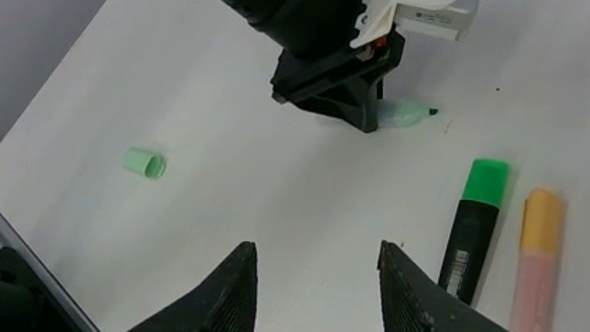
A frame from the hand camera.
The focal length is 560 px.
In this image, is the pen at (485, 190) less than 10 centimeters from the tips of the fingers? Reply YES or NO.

NO

